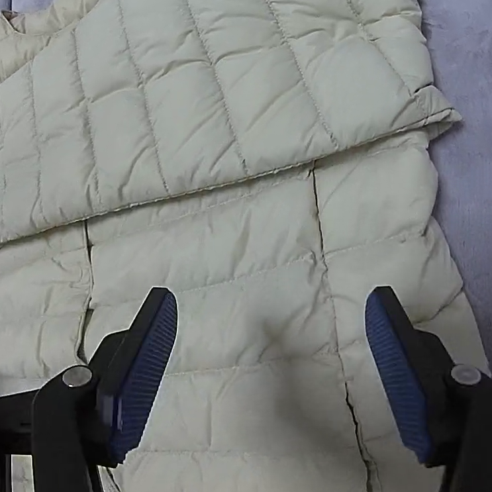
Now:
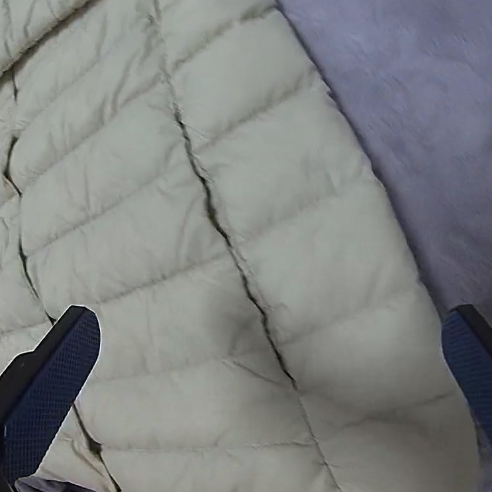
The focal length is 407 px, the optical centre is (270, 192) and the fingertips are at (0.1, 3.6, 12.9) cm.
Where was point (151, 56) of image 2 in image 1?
[322, 317]
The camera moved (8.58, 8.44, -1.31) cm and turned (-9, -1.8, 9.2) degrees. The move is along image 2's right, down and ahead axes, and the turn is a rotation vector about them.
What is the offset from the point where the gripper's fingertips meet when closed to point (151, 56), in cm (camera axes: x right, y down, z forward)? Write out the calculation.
Same point in image 1: (322, 317)
Lens distortion: noticeable, but triangulation still works here
Corrected for the turn = (322, 317) rotated by (9, 1.8, -9.2) degrees = (347, 240)
Disparity in x = 347 - 151 = 196 px
Pixels from centre = 347 - 270 = 77 px
Depth = (focal length * move right - pixels from centre * move ahead) / disparity = (407 * 8.58 - 77 * (-1.31)) / 196 = (3492.06 - (-100.87)) / 196 = 3592.93 / 196 = 18.3 cm
Right of the camera ~ -5.7 cm
Down from the camera ~ -6.6 cm
From the fingertips = (right, down, depth) - fingertips = (-5.7, -6.6, 18.3) - (0.1, 3.6, 12.9) = (-5.8, -10.2, 5.4) cm
Between the fingers? no
